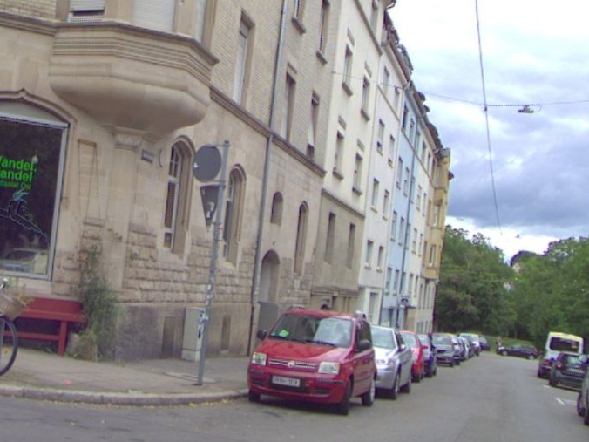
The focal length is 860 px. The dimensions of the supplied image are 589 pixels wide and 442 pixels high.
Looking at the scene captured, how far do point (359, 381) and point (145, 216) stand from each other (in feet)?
15.9

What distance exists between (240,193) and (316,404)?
8.51 m

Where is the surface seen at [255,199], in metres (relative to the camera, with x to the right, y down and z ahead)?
(-1.06, -0.54, 22.83)

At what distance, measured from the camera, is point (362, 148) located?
38.7 metres

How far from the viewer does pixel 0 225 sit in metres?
19.8

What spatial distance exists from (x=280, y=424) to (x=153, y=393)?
1666 mm

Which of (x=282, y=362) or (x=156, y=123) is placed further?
(x=156, y=123)

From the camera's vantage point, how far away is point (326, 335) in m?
15.7

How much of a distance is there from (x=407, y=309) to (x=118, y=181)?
48.8 meters

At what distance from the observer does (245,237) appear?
22.2m

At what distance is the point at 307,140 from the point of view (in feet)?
91.9

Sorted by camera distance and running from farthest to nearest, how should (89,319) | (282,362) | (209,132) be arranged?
1. (209,132)
2. (89,319)
3. (282,362)

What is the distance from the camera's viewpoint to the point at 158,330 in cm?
1650

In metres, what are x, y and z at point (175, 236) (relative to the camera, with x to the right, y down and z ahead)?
(-2.51, 0.31, 17.98)

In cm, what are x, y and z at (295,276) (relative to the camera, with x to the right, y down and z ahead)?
(-2, 174, 2807)

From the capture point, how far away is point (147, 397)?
10.8m

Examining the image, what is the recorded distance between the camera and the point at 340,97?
3272 centimetres

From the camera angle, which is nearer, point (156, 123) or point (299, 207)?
point (156, 123)

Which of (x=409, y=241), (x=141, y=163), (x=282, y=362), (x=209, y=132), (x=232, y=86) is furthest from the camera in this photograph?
(x=409, y=241)

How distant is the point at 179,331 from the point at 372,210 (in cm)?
2560

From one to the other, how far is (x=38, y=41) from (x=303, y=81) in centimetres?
1331

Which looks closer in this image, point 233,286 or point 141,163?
point 141,163

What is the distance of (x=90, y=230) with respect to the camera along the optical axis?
1476cm
